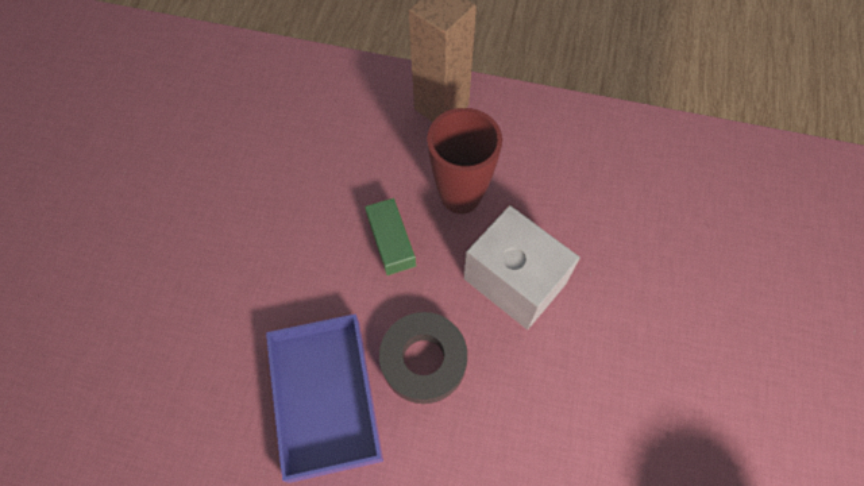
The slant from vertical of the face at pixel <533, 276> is 90 degrees.
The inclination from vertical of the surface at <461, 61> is 0 degrees.
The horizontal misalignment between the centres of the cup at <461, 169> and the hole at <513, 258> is 9.2 centimeters.
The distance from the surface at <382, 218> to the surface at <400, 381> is 13.6 centimeters.
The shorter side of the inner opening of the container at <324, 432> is 6.5 centimeters.
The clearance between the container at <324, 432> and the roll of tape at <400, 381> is 1.1 centimeters.
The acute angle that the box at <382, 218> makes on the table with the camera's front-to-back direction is 18 degrees.
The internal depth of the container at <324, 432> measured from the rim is 2.0 centimeters.
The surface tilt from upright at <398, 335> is 89 degrees.
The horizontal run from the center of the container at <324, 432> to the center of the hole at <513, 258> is 16.9 centimeters.
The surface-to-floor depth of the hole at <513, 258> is 0.4 centimeters.
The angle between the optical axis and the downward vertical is 24 degrees.
